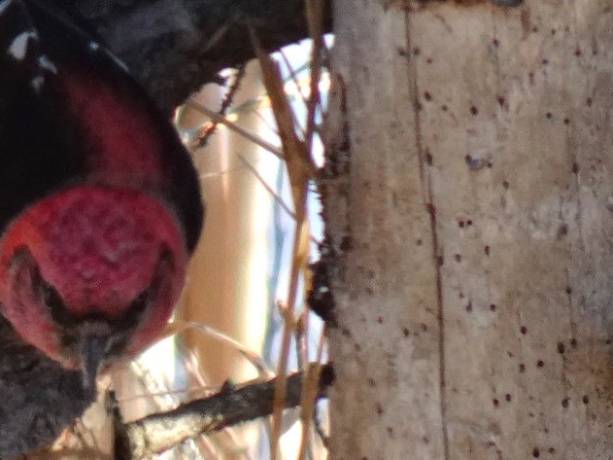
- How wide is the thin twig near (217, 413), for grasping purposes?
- Approximately 0.7 cm.
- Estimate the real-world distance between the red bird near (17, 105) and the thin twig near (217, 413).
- Roughly 8.7 cm.
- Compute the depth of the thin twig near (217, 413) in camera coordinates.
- 40.2 cm or so.
